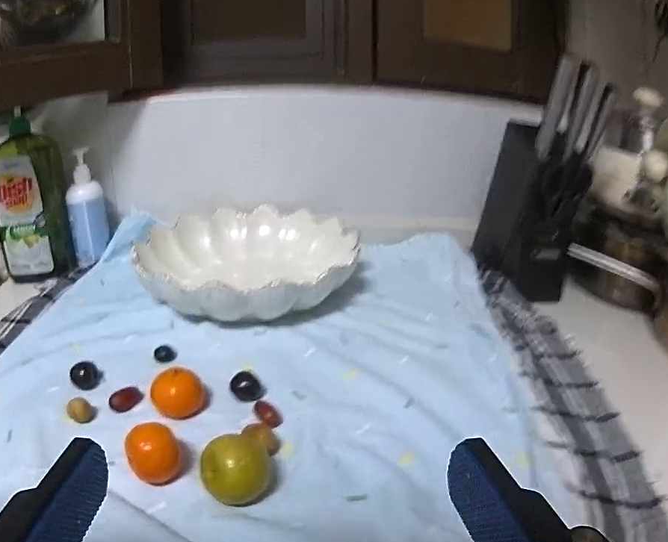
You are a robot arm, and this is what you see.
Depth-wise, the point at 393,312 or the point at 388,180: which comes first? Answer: the point at 393,312
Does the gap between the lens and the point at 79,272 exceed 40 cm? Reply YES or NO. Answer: YES
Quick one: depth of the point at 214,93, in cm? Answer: 62.8 cm
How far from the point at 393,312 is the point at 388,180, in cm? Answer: 25.3 cm
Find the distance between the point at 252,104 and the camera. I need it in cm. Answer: 63.9 cm
